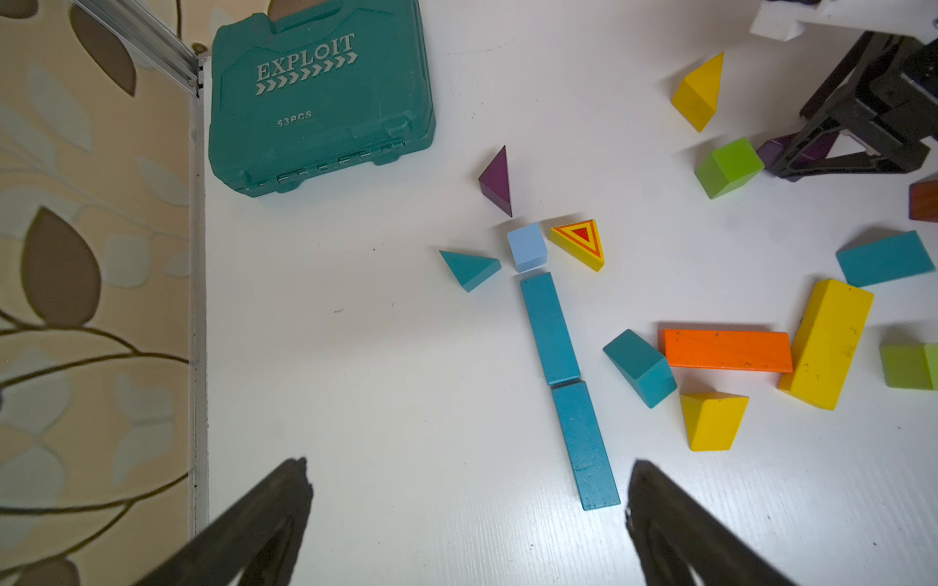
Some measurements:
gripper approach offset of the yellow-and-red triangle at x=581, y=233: 21cm
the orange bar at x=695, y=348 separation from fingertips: 25cm
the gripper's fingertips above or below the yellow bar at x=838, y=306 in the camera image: below
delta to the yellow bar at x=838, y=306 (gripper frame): 28cm to the right, 3cm down, 16cm forward
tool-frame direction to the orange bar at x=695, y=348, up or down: down
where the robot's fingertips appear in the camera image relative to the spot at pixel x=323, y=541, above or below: above
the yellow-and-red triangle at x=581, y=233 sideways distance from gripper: 10cm to the right
